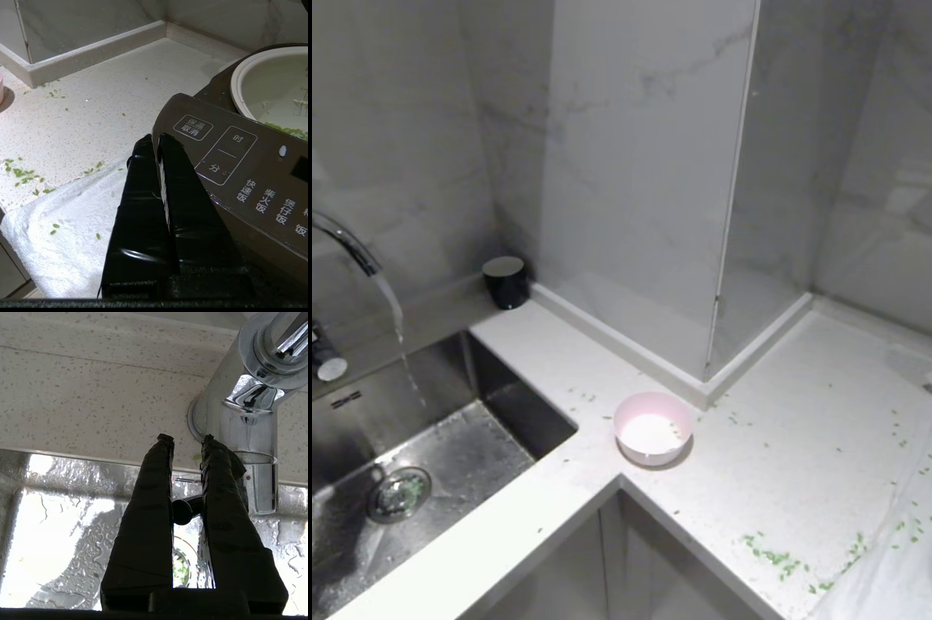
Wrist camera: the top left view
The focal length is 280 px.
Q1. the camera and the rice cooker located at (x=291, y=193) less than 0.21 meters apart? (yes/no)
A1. Yes

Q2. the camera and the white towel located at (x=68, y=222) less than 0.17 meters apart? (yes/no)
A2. No

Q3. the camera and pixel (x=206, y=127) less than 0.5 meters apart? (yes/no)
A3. Yes

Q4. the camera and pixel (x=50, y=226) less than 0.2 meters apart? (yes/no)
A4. No

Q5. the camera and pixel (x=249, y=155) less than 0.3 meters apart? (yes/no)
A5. Yes

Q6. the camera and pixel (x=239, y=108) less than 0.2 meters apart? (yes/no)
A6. No

